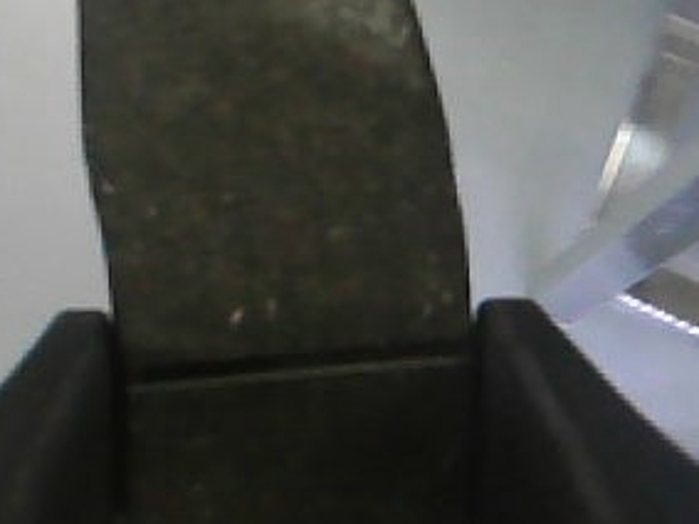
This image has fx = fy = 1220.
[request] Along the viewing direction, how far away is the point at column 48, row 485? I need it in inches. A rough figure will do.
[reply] The camera is 4 inches from the point at column 48, row 485.
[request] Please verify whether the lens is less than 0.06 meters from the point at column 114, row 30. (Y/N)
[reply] N
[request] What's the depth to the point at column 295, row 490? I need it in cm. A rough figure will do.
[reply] Somewhere near 12 centimeters.
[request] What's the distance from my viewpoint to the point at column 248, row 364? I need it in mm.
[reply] Around 121 millimeters.
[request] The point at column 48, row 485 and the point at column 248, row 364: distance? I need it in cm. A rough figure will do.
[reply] My estimate is 3 centimeters.
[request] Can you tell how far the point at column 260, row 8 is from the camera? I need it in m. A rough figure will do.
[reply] 0.12 meters or so.
